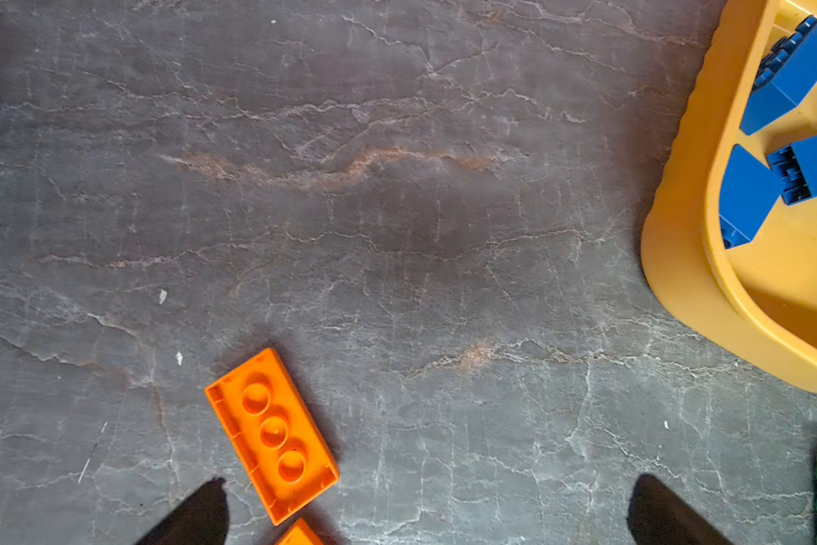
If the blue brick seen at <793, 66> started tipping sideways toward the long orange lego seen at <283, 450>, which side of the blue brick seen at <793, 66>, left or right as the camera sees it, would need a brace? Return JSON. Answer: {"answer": "left"}
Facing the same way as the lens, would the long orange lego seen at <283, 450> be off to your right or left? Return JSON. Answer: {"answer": "left"}
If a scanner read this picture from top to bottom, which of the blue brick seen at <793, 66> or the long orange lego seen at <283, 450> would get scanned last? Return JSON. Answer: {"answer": "the long orange lego"}
